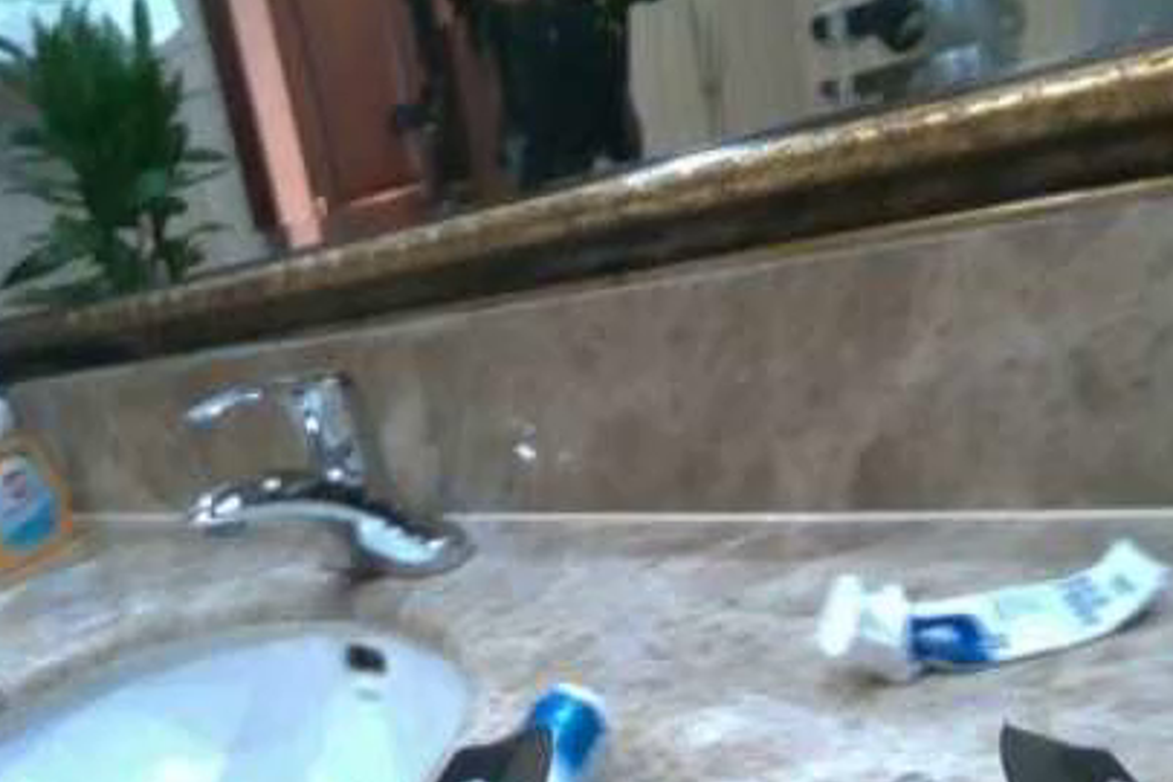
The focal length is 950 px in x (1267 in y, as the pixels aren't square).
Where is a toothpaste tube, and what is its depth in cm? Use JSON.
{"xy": [899, 638], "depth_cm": 41.7}
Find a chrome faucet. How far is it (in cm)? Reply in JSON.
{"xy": [346, 488], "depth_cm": 66.2}
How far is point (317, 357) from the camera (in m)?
0.803
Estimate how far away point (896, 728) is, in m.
0.395
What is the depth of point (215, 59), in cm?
170.1
